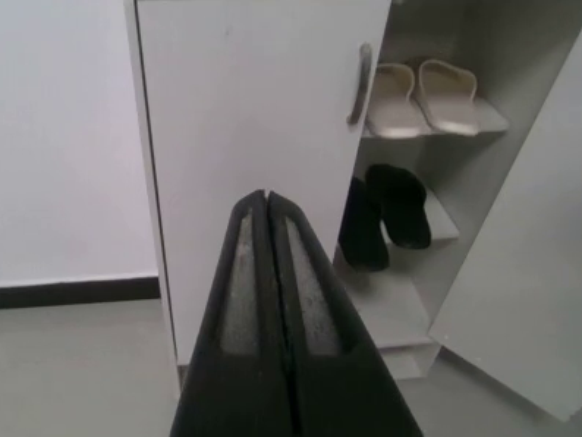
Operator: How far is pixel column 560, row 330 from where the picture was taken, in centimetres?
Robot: The depth is 70.7 cm.
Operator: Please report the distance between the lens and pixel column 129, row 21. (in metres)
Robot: Its depth is about 0.383 m.
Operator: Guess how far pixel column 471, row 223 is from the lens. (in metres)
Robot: Depth: 0.756 m.
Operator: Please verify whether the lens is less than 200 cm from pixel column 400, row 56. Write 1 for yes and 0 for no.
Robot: 1
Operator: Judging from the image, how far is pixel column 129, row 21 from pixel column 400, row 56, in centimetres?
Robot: That's roughly 50.2 cm.
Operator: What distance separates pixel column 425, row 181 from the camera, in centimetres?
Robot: Around 88.6 cm.
